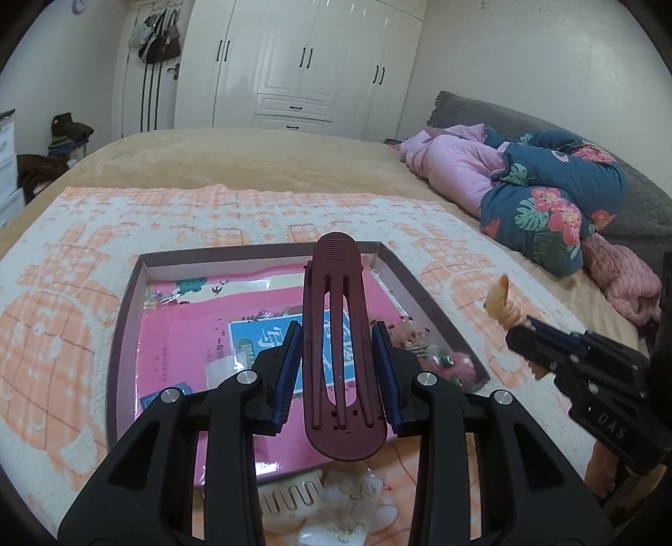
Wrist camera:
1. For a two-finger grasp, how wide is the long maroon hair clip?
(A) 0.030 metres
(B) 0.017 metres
A
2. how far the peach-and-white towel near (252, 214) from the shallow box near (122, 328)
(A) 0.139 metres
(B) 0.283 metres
B
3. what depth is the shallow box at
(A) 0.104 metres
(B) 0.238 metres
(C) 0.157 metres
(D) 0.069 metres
C
